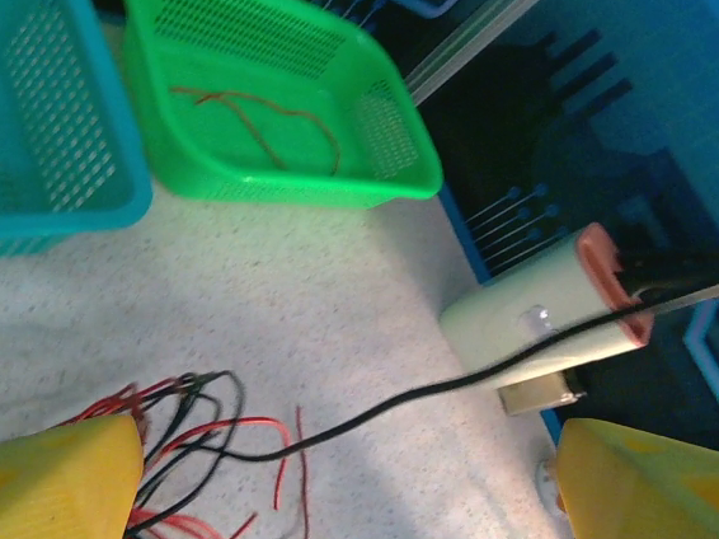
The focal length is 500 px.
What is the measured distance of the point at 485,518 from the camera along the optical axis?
549 mm

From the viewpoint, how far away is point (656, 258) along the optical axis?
0.566 meters

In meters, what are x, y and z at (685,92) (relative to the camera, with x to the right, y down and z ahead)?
(0.408, -0.222, 0.626)

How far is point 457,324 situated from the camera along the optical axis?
2.077ft

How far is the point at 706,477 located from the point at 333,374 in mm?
437

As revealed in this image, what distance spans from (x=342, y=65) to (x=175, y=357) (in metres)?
0.467

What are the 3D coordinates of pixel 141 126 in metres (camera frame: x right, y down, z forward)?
(-0.198, -0.130, 0.438)

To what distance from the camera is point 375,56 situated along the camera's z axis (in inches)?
26.08

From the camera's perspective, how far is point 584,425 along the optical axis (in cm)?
8.6

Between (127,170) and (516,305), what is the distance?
0.435 m

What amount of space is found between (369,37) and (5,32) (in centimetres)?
42.5

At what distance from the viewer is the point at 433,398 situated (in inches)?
22.81

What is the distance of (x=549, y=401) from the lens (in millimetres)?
624

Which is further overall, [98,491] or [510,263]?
[510,263]

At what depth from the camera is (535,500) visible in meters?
0.621

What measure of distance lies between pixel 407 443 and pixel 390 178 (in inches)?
13.01

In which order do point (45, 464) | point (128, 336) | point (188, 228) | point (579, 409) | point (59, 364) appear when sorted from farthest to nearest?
point (579, 409) → point (188, 228) → point (128, 336) → point (59, 364) → point (45, 464)

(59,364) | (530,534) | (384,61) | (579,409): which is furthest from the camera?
(579,409)

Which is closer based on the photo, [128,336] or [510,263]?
[128,336]

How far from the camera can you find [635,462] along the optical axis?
7.4 cm

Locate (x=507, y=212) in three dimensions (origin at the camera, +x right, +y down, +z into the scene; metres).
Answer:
(0.235, -0.090, 0.795)

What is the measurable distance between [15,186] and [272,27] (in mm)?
347

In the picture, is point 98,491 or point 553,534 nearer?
point 98,491
